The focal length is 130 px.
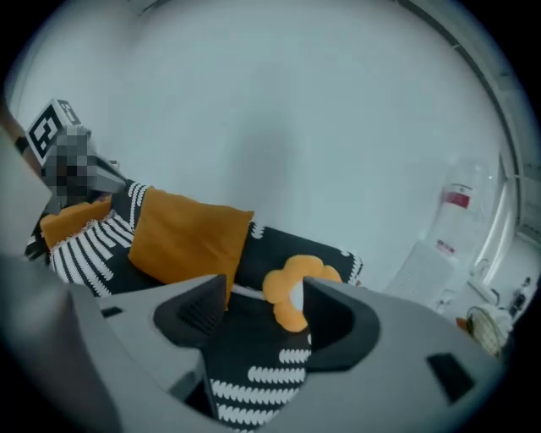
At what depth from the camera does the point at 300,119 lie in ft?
1.356

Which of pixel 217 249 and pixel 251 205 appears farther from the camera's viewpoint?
pixel 251 205

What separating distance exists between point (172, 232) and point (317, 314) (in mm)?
521

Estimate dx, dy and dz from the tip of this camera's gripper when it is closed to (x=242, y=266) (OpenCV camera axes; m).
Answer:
(-0.080, 0.150, 0.395)

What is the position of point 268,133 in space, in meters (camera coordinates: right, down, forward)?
(0.020, -0.332, 0.452)

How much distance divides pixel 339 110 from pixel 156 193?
841 millimetres

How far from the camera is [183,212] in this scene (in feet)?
1.429

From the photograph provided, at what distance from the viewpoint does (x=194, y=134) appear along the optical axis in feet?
1.655

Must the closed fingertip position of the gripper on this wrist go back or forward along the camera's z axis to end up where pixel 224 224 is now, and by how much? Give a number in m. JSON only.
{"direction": "forward", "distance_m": 0.329}

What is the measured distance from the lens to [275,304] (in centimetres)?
43.9

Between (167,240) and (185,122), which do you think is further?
(185,122)

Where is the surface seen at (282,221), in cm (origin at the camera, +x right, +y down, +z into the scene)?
(8.3, 1.7, 54.6)

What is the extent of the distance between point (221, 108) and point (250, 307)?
85.2 centimetres

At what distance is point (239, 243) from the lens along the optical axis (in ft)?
1.471

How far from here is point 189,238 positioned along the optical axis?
42.1 cm

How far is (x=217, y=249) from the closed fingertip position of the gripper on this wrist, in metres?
0.352

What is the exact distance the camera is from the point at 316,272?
0.432 metres

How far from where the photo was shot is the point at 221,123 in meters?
0.471

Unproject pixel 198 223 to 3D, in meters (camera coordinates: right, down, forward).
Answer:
(-0.231, 0.023, 0.428)

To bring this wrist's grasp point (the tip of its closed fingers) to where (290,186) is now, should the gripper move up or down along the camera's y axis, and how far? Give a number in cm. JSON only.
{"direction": "up", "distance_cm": 17.6}

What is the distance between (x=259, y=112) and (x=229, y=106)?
14.4 centimetres

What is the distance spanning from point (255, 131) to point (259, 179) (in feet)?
0.653

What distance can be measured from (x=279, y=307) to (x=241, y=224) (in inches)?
13.72

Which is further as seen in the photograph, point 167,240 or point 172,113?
point 172,113

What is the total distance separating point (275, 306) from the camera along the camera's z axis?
0.440 m
